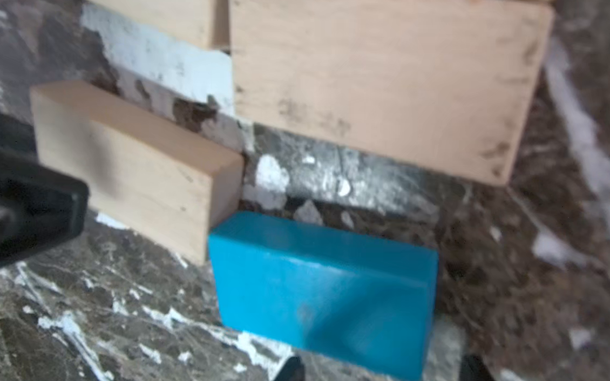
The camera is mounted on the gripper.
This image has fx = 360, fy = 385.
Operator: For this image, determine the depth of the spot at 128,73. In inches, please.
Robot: 4.7in.
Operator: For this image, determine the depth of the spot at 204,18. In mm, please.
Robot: Its depth is about 80mm.
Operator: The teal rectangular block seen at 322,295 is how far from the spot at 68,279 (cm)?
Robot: Estimated: 13.7cm.
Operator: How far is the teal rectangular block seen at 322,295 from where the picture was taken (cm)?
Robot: The teal rectangular block seen at 322,295 sits about 9.4cm away.
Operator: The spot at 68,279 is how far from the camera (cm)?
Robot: I'd estimate 18.3cm.
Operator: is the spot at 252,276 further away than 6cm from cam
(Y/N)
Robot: Y
